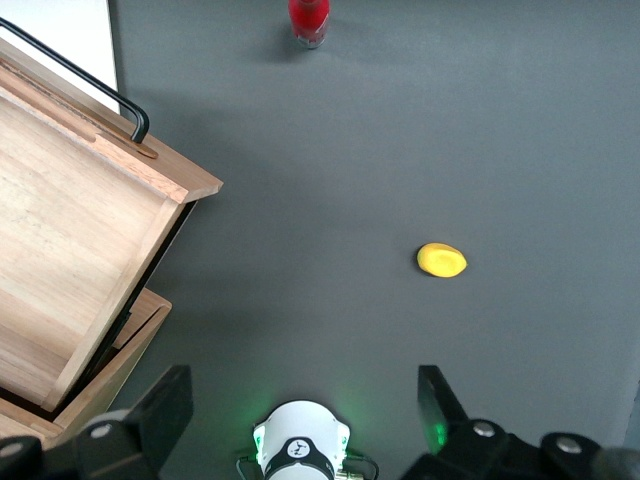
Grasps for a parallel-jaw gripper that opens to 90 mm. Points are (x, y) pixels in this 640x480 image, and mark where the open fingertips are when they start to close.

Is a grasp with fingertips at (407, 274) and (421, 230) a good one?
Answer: No

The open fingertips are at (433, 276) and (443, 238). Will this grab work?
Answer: Yes

